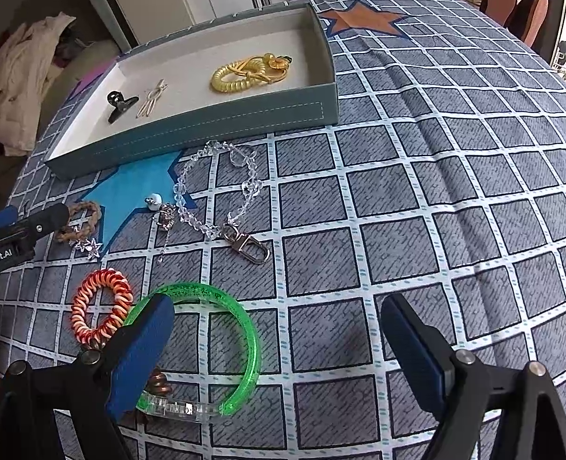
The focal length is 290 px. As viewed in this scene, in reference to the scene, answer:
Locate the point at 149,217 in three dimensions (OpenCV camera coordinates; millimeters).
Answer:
(-95, -8, 191)

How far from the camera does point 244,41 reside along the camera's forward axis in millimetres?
305

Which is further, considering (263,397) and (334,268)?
(334,268)

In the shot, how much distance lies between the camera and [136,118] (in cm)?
25.9

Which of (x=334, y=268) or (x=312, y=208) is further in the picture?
(x=312, y=208)

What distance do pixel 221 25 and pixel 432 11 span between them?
1.008 feet

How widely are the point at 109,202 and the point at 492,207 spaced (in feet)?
0.919

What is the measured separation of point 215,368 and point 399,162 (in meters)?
0.161

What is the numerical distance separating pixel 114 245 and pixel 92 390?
0.499 feet

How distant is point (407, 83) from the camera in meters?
0.207

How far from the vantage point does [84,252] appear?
0.613ft

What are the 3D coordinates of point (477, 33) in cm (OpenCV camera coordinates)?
(26.2, -25.7, 25.0)

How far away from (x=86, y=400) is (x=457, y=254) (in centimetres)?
16.9

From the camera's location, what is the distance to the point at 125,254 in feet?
0.585

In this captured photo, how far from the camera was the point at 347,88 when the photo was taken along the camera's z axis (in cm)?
21.9

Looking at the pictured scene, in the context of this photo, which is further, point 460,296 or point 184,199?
point 184,199

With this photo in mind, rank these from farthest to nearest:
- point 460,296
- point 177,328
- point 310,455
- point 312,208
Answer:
point 312,208
point 177,328
point 460,296
point 310,455

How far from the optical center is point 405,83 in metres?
0.207

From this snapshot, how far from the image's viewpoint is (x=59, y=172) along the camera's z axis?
0.757ft

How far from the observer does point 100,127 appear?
27.9 centimetres

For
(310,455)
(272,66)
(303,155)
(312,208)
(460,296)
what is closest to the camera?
(310,455)

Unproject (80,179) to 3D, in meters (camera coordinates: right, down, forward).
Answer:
(-0.205, -0.049, 0.238)

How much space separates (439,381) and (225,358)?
0.104 meters
